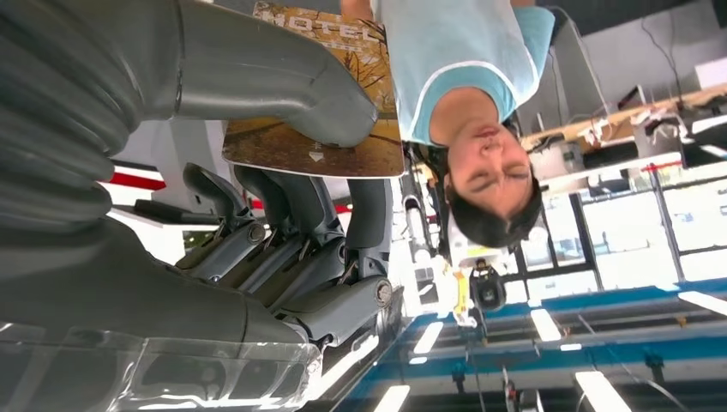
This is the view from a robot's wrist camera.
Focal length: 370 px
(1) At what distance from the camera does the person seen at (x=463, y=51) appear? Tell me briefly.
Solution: The distance between the lens and the person seen at (x=463, y=51) is 0.71 metres.
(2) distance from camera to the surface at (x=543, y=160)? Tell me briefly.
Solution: In camera coordinates, the surface at (x=543, y=160) has a depth of 2.35 metres.
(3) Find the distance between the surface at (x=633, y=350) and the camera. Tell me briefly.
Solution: The surface at (x=633, y=350) has a depth from the camera of 3.02 metres.
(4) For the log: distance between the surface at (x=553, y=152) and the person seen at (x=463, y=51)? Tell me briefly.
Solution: Between the surface at (x=553, y=152) and the person seen at (x=463, y=51), the distance is 1.90 metres.
